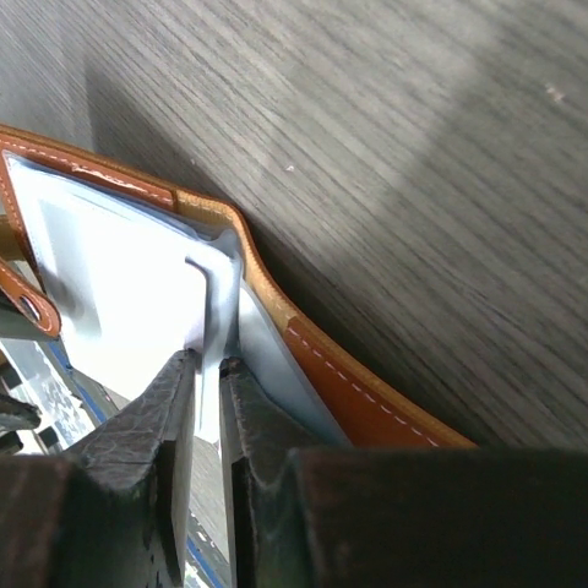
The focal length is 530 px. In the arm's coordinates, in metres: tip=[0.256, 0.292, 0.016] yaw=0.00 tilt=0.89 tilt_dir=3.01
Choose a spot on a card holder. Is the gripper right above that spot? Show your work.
Card holder: at (380, 417)
Where the gripper would land: (230, 349)
Gap right in the image ≈ 0.052 m
Gap up in the image ≈ 0.035 m (as if seen from straight overhead; perspective puts the point's pixel below the landing spot)
Image right, in the arm's axes = (cos(yaw), sin(yaw)) = (cos(0.00), sin(0.00)) = (1.000, 0.000)
Image up, in the arm's axes = (-sin(yaw), cos(yaw)) = (0.000, 1.000)
Move = gap right · image right + gap up · image up = 0.052 · (1.000, 0.000) + 0.035 · (0.000, 1.000) = (0.052, 0.035) m
Goal = tip + move = (0.256, 0.292) + (0.052, 0.035) = (0.308, 0.327) m
Distance to move = √(0.052² + 0.035²) = 0.063 m
Lined up (within 0.02 m)? 0.063 ≥ 0.02, so no
